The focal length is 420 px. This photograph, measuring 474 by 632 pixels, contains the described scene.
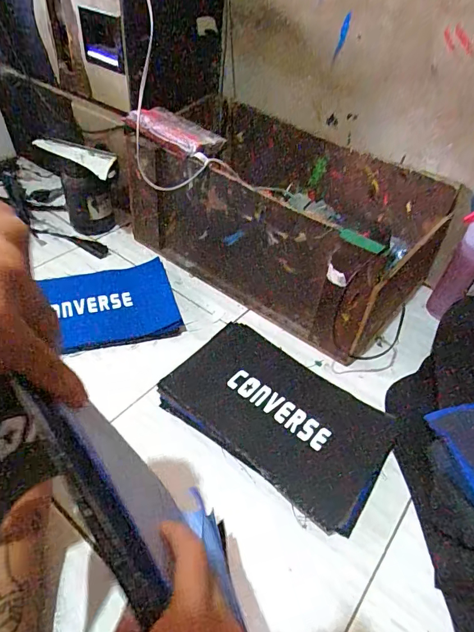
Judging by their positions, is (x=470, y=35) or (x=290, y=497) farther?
(x=470, y=35)

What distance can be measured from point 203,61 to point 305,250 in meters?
0.66

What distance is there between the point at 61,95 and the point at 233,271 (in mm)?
626

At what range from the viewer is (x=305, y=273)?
743mm

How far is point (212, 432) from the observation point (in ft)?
2.05

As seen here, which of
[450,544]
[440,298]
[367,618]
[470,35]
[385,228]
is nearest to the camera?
[367,618]

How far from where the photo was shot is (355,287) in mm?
729

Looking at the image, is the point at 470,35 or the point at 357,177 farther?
the point at 357,177

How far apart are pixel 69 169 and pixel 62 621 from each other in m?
0.82

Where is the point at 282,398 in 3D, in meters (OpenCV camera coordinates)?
(0.071, 0.128, 0.649)

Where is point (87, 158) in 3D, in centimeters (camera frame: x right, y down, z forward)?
(-32.1, -33.7, 89.5)

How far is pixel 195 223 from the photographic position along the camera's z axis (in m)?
0.86

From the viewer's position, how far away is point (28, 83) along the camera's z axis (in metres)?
1.05

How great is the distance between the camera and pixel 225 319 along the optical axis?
0.81 metres

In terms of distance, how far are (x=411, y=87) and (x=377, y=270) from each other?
1.189 ft

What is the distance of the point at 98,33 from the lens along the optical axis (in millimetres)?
851

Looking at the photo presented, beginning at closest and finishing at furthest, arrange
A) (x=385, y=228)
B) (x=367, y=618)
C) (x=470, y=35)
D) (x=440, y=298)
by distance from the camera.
(x=367, y=618) < (x=470, y=35) < (x=440, y=298) < (x=385, y=228)

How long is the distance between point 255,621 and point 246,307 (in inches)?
20.20

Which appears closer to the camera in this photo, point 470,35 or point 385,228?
point 470,35

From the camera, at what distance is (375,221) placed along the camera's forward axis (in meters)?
0.93

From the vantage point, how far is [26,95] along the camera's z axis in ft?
3.51

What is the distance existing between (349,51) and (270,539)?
892mm

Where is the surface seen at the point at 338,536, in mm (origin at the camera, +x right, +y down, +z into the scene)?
(132, 286, 541)
